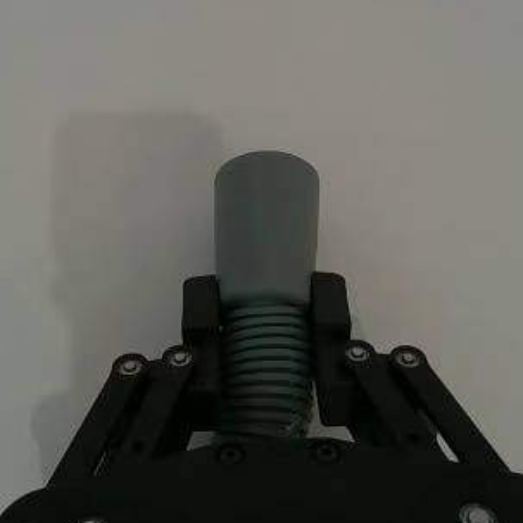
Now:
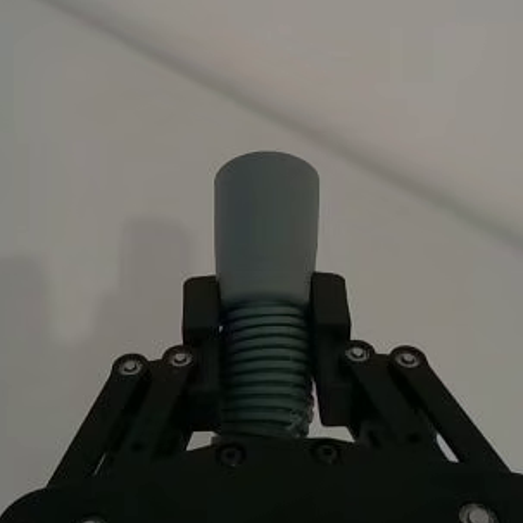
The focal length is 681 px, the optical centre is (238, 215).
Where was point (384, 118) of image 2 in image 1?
out of view
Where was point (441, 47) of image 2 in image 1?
out of view
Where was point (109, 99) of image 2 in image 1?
out of view
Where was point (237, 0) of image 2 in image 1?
out of view
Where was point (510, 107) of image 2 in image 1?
out of view
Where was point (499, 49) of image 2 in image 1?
out of view
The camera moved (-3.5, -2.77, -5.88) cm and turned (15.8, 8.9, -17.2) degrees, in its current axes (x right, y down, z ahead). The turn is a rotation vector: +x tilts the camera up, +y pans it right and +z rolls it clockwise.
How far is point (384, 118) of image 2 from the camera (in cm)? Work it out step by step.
In image 1: out of view, so can't triangulate
Depth ≈ 37.2 cm
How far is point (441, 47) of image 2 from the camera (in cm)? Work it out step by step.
In image 1: out of view, so can't triangulate
Depth ≈ 33.1 cm
